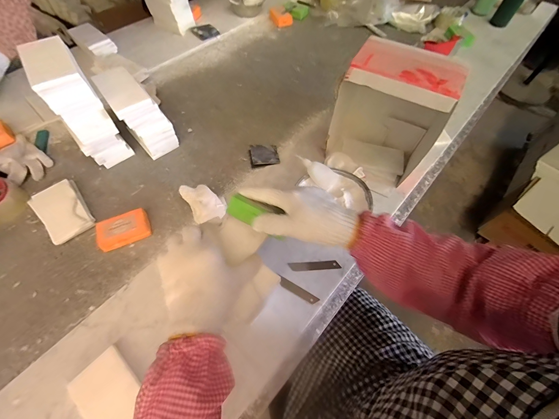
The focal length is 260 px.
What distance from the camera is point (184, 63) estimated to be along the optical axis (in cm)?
88.6

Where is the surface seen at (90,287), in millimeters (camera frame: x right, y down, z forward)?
(-360, 149, 487)

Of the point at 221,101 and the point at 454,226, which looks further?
the point at 454,226

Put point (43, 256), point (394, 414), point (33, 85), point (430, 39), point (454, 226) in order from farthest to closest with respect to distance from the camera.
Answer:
point (454, 226)
point (430, 39)
point (43, 256)
point (33, 85)
point (394, 414)

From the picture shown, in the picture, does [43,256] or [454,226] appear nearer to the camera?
[43,256]

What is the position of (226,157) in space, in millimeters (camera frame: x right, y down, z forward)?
(-138, -134, 661)

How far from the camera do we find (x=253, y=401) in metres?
0.405

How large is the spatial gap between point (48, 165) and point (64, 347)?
1.498 feet

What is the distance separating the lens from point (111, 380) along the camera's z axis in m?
0.397

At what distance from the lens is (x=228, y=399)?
0.398 meters

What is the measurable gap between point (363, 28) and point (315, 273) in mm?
1046

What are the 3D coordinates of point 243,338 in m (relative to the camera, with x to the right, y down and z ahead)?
(-0.061, 0.219, 0.435)

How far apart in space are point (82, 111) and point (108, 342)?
442 millimetres

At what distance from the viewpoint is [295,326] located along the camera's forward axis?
45.7 cm

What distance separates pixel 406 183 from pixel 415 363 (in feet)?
1.254

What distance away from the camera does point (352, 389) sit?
18.12 inches

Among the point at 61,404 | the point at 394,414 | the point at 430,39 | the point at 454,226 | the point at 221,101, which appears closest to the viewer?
the point at 394,414

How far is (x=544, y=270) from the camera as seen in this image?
0.260 metres

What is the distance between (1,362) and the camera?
0.431 metres

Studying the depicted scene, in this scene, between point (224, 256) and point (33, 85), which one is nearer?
point (224, 256)

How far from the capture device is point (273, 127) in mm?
730

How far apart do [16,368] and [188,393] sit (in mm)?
426

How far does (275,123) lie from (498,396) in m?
0.693
